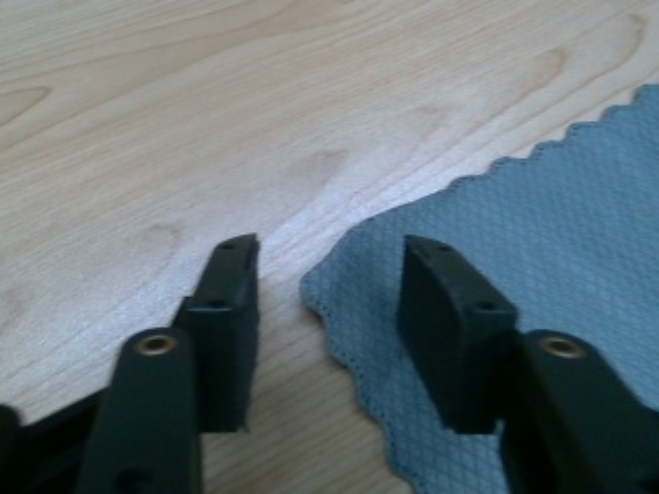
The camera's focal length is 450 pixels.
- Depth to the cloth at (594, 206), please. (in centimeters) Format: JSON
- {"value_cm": 13.0}
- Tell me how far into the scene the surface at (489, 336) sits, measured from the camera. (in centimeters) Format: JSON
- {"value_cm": 7.1}
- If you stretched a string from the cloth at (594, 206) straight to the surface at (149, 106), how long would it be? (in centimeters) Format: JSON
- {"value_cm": 13.1}
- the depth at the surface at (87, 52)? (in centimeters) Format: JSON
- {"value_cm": 13.7}
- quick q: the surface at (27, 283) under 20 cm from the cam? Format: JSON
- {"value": true}
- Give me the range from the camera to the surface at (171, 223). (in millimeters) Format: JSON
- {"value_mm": 117}
